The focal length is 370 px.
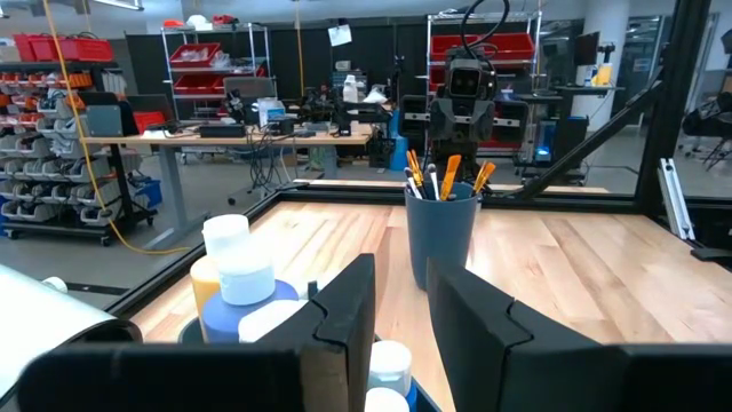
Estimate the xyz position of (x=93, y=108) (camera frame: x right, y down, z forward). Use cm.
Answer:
(-180.3, -66.0, 239.5)

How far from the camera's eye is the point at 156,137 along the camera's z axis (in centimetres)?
237.7

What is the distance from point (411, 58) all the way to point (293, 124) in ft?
10.012

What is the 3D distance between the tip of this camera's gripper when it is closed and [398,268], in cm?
42.4

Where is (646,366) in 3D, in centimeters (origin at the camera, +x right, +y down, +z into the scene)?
(2.6, 1.5, 3.5)

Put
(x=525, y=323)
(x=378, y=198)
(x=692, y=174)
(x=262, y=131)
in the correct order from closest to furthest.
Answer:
(x=525, y=323) < (x=378, y=198) < (x=262, y=131) < (x=692, y=174)

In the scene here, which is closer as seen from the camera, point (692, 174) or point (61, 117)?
point (61, 117)

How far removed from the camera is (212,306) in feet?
0.763

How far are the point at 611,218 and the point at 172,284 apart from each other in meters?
0.761

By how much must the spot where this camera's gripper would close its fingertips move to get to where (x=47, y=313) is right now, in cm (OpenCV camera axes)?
(-19.0, 3.9, 9.5)

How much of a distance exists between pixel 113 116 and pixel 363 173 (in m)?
2.128

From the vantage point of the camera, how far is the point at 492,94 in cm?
58.0

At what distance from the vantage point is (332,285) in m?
0.083

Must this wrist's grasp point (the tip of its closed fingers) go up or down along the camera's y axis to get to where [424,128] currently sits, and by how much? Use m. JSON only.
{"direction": "up", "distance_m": 0.146}

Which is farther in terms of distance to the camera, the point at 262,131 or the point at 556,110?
the point at 556,110

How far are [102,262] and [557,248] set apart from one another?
2.926m

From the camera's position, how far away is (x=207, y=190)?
3.957 m

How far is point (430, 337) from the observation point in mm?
383

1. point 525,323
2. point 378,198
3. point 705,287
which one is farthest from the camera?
point 378,198

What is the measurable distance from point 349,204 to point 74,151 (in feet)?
8.766

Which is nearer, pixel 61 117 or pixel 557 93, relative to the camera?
pixel 61 117

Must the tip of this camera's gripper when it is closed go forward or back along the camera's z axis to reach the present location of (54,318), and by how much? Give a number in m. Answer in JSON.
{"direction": "forward", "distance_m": 0.092}

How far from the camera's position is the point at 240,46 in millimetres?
5087

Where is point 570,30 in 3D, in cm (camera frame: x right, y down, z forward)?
(252.0, -224.0, 459.5)

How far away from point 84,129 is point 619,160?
198.40 inches

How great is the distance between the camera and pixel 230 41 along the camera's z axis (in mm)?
5080

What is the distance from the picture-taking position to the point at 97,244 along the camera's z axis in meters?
2.831
